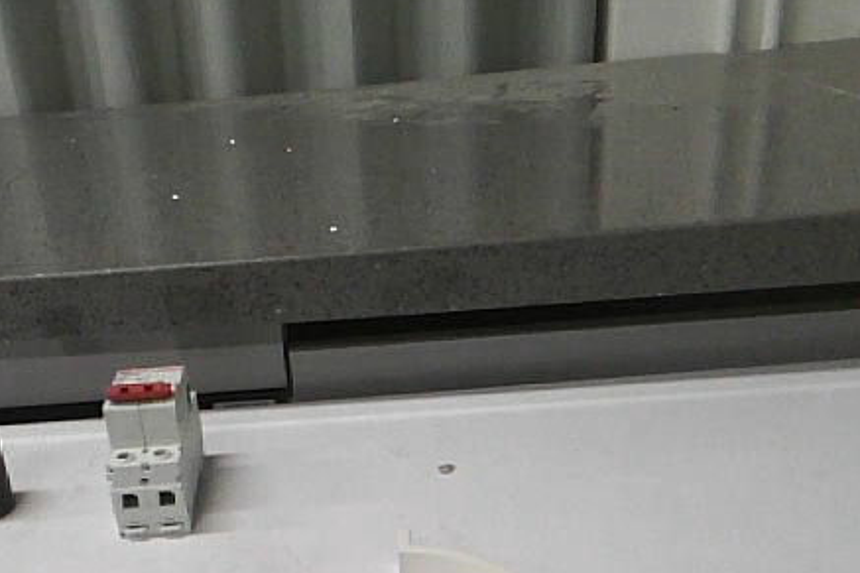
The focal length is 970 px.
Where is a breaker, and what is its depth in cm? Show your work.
Position in the image: (152, 404)
Endpoints: (149, 369), (159, 535)
Apparent size = √((159 - 149)² + (535 - 369)²) = 166 px
True size ≈ 8.2 cm
Depth = focal length × true size / apparent size = 970 × 8.2 / 166 = 47.9 cm
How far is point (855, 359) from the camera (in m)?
0.579
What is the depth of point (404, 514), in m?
0.477
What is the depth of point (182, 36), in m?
1.038
